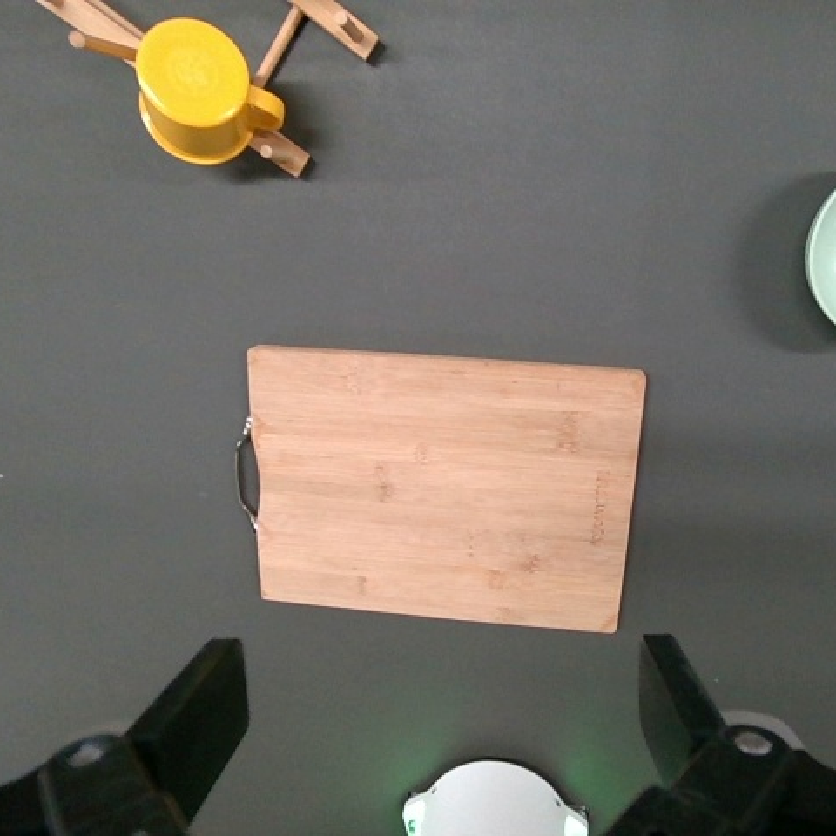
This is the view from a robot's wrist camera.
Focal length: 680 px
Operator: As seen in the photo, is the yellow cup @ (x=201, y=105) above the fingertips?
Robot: Yes
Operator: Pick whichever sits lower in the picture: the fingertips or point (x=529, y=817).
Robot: Point (x=529, y=817)
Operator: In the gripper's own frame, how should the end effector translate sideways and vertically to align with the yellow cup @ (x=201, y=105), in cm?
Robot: 17.4 cm left; 24.3 cm up
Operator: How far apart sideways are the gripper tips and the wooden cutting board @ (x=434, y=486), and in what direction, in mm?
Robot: 36 mm left
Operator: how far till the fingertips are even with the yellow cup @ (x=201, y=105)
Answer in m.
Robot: Approx. 0.287 m
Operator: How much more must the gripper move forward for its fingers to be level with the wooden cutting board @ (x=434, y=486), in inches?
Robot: Approx. 16.4 in
